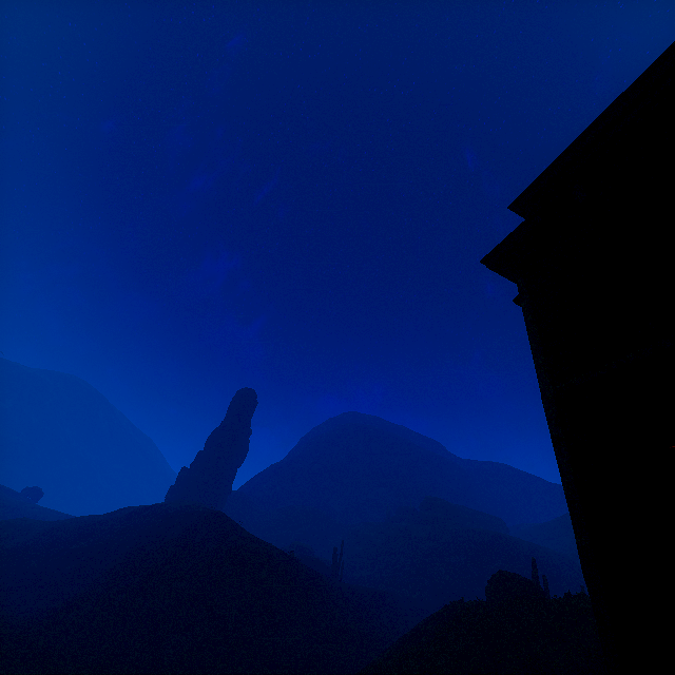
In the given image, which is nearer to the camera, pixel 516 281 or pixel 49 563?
pixel 516 281

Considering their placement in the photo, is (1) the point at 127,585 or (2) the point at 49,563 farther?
(2) the point at 49,563

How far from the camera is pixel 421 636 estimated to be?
68.8ft

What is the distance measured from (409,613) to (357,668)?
15.3 metres

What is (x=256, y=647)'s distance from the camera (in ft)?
86.8

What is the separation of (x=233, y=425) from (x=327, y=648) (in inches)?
2050

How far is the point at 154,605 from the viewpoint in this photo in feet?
94.8

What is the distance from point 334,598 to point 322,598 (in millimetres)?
2194

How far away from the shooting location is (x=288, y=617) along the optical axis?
29.8 metres

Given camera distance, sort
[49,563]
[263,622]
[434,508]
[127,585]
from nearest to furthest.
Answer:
1. [263,622]
2. [127,585]
3. [49,563]
4. [434,508]

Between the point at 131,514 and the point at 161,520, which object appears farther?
the point at 131,514

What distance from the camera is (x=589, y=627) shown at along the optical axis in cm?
1509

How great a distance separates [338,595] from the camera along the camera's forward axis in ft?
121

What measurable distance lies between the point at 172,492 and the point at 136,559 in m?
33.3

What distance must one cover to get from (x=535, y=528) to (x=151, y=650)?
75.8 metres

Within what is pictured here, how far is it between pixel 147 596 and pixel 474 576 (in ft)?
137

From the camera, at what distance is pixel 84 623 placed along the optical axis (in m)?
27.4

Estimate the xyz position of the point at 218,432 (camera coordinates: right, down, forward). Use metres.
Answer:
(-25.80, 20.75, 73.38)

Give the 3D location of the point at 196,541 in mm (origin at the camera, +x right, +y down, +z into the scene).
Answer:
(-15944, 23110, 38219)

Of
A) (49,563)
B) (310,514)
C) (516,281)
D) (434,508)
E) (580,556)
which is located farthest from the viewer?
(310,514)

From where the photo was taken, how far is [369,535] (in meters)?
62.6

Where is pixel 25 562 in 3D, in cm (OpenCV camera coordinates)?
(-3737, 2700, 4047)

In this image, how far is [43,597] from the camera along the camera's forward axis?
34.3 metres
